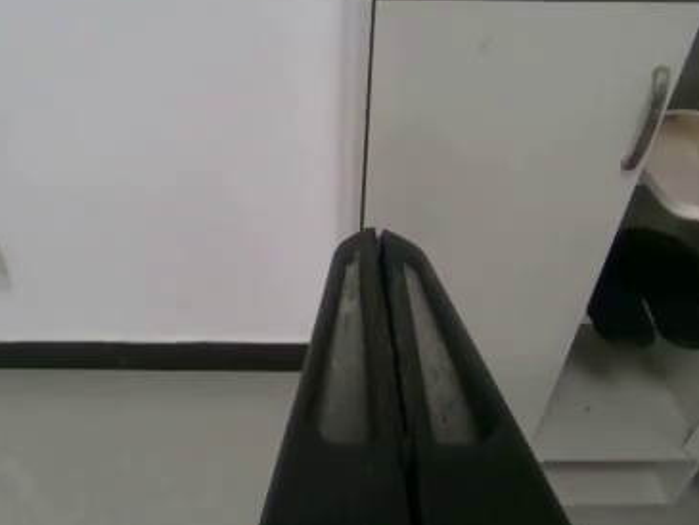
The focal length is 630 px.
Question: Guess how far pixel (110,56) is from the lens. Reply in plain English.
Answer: About 777 millimetres from the camera.

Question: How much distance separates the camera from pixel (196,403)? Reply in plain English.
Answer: It's about 1090 millimetres away.

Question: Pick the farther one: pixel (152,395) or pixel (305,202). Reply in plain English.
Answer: Pixel (152,395) is further.

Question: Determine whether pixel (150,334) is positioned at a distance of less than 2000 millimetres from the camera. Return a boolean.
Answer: True

